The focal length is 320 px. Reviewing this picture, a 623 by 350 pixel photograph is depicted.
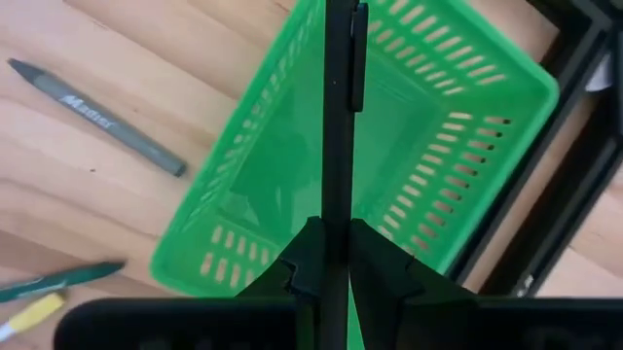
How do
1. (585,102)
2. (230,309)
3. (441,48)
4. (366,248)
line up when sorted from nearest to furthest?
(230,309) < (366,248) < (441,48) < (585,102)

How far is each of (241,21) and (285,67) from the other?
0.032 metres

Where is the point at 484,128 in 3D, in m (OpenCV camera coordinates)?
(0.090, -0.025, 0.161)

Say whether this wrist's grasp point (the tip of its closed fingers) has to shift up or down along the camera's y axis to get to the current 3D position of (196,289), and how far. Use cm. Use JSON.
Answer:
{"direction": "down", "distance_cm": 2.7}

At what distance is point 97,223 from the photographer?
0.167m

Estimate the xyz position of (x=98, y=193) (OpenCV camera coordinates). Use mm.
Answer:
(-110, 9, 164)

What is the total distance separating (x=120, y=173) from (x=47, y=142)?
36 mm

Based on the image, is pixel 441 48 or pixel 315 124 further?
pixel 315 124

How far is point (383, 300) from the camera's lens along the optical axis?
0.072 metres

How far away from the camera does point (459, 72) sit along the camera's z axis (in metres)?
0.156

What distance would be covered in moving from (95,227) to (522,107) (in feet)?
0.729

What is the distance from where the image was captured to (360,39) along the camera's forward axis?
0.290 ft

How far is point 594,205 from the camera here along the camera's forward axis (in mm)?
201

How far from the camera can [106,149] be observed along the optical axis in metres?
0.161

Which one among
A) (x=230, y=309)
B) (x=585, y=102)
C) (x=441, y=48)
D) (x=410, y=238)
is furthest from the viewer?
(x=585, y=102)

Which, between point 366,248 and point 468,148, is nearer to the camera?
point 366,248

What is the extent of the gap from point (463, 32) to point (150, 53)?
146 mm

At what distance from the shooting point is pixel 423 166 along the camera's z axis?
18.6 cm

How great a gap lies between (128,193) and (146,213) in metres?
0.014

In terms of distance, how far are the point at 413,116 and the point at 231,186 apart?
0.112 metres

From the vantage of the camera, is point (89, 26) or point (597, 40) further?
point (597, 40)

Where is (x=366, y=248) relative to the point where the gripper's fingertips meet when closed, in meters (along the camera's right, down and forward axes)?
(0.005, 0.000, -0.026)

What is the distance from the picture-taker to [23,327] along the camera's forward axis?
166 mm

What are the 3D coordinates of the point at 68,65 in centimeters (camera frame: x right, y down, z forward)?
(-11.5, -5.4, 15.1)

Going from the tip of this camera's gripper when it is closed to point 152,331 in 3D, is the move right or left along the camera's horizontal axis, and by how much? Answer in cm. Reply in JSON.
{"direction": "left", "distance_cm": 2.8}

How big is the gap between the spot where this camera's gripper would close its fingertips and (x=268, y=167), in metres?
0.079

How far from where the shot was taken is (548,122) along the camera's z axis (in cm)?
18.8
